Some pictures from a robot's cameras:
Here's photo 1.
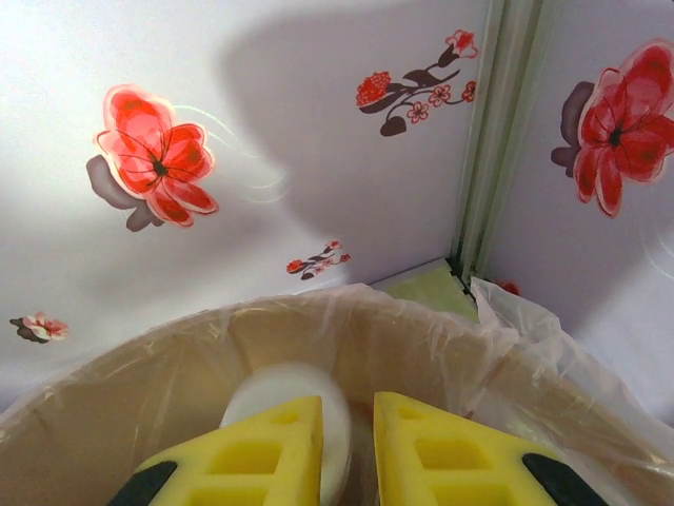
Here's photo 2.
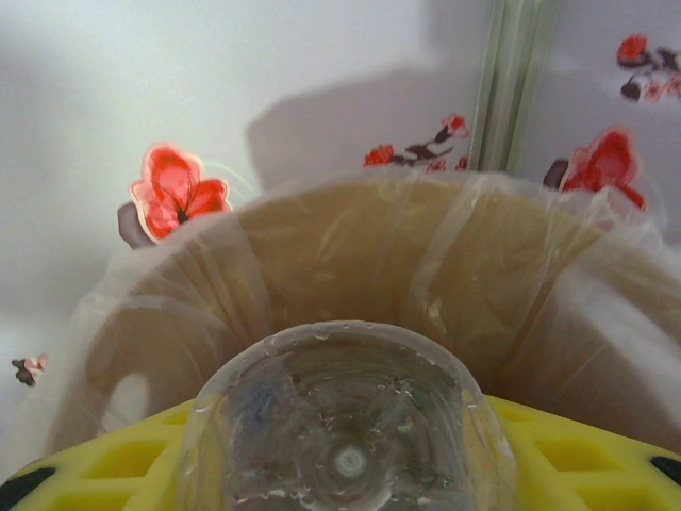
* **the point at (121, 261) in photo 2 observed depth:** 7.3 inches
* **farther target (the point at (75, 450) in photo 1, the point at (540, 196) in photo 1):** the point at (540, 196) in photo 1
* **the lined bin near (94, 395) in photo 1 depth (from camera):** 5.4 inches
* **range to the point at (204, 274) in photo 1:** 15.5 inches
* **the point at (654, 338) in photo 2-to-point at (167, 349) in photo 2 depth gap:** 0.9 inches
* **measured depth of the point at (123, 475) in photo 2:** 2.9 inches
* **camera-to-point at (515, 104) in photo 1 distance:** 13.3 inches
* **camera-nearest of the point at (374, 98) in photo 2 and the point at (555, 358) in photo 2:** the point at (555, 358) in photo 2
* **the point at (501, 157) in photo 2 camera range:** 14.8 inches
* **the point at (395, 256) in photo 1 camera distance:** 18.9 inches
